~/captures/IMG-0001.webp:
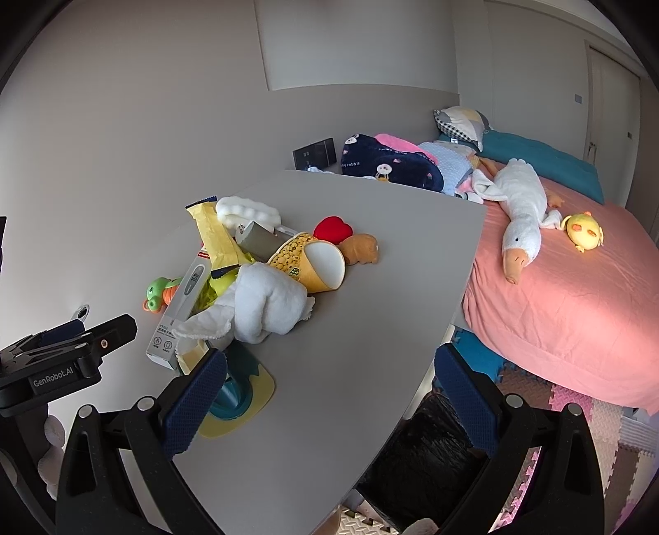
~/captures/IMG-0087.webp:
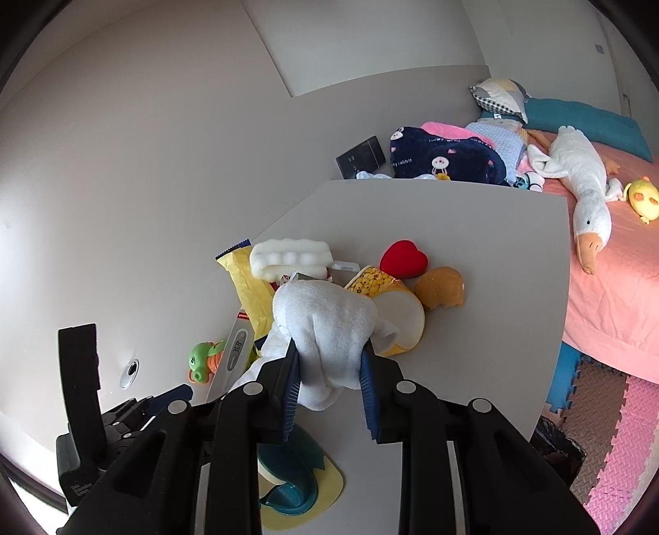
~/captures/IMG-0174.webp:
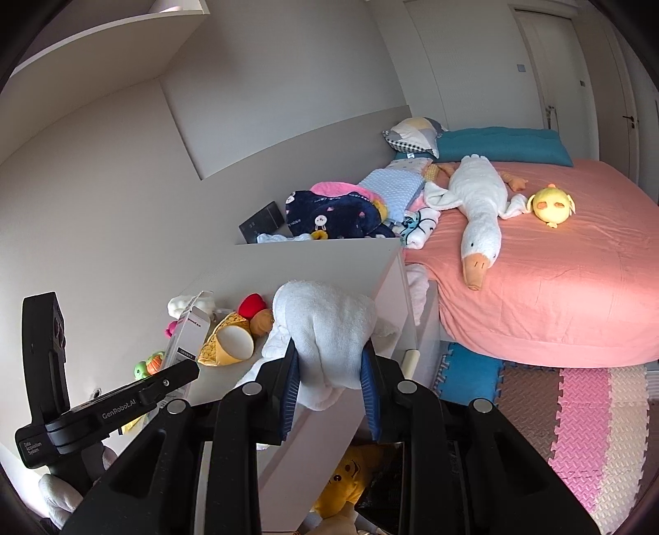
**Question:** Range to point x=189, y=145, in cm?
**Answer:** 54.5

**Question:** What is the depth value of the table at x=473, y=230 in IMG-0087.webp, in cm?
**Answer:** 26.1

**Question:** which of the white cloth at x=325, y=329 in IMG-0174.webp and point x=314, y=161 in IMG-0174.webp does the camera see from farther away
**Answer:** point x=314, y=161 in IMG-0174.webp

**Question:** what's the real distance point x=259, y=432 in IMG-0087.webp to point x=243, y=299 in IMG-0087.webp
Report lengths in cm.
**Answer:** 18.1

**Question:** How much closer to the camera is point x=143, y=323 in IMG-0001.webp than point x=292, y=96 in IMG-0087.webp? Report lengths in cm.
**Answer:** 18.9

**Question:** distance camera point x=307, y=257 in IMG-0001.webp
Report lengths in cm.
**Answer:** 23.8

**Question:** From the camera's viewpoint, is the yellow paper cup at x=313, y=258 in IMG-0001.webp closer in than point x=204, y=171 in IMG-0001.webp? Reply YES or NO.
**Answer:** YES

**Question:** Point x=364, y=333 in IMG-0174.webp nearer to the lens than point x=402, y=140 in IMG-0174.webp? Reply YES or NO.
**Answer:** YES

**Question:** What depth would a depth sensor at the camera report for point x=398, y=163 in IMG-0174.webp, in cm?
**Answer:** 149.8

